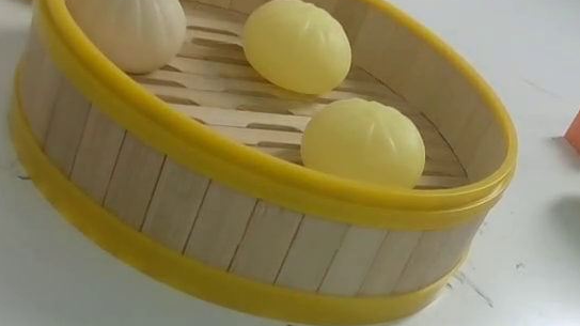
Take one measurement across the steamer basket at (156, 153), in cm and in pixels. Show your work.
Actual size: about 20.0 cm
Edges: (31, 33), (477, 228)
Size in pixels = sqrt((477 - 31)^2 + (228 - 33)^2) = 487 px
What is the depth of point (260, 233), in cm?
36.3
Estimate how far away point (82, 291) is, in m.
0.354
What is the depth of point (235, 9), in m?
0.503
